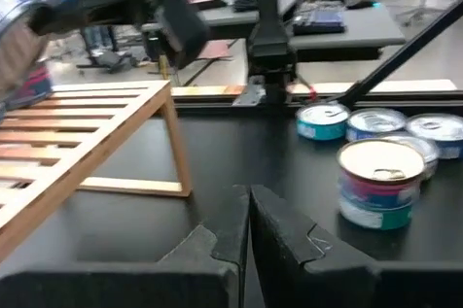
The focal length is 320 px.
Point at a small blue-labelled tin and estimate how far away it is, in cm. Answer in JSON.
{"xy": [321, 119], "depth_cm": 54.0}
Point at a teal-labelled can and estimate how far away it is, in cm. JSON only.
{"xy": [377, 219], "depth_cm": 34.1}
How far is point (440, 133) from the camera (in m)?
0.448
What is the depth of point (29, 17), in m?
0.207
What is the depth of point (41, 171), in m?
0.231
